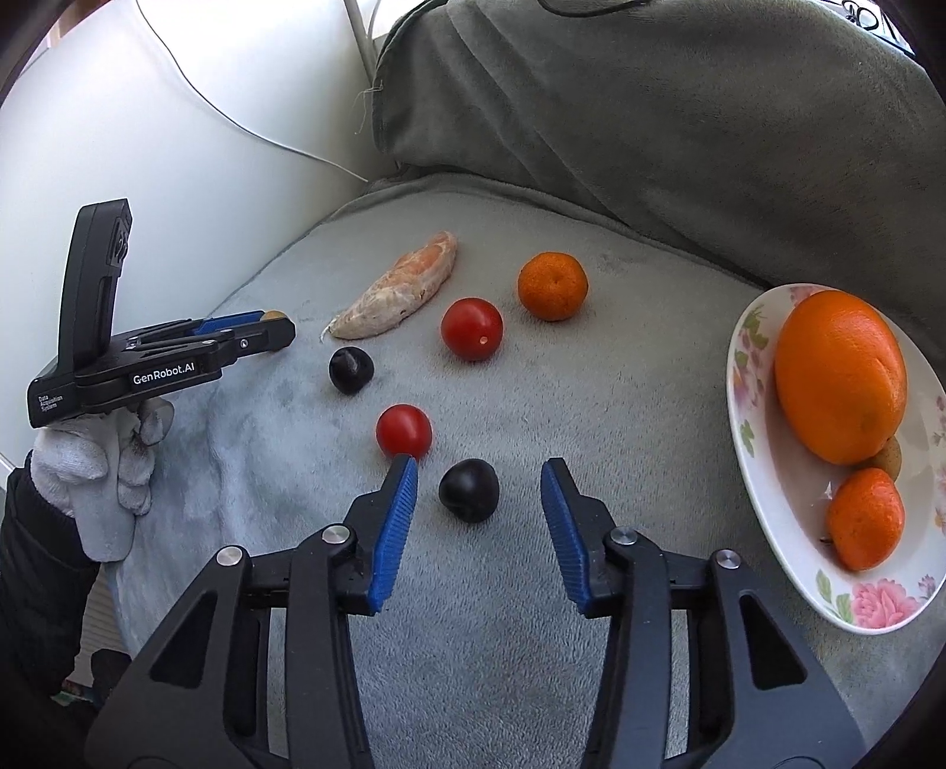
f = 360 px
the dark purple fruit at pixel (349, 367) grasp width: 2.4 centimetres
camera-to-dark purple fruit at pixel (349, 367) distance: 18.2 centimetres
the floral white plate distance to camera: 10.5 centimetres
